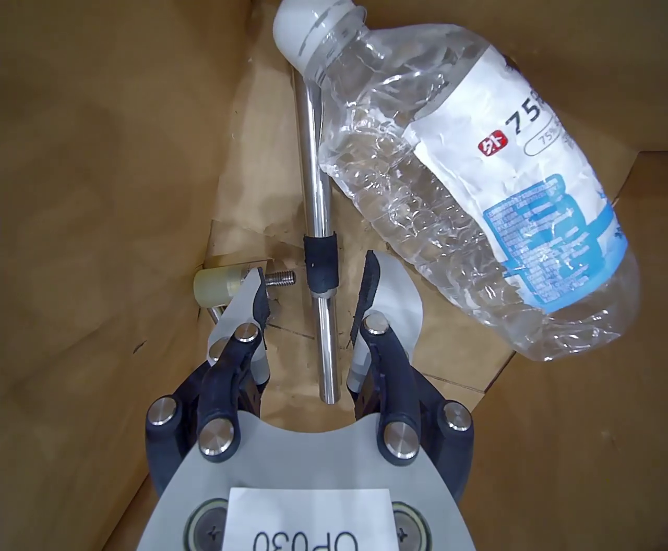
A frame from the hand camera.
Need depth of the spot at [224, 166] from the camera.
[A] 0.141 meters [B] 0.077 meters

A

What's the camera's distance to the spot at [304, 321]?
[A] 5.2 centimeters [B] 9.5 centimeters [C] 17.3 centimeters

C

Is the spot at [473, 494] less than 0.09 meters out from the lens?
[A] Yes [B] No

B

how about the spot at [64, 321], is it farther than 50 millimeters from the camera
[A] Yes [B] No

A

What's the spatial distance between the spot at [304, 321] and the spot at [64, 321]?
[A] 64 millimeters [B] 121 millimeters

B

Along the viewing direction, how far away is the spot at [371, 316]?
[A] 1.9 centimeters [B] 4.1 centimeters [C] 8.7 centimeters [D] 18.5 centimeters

C

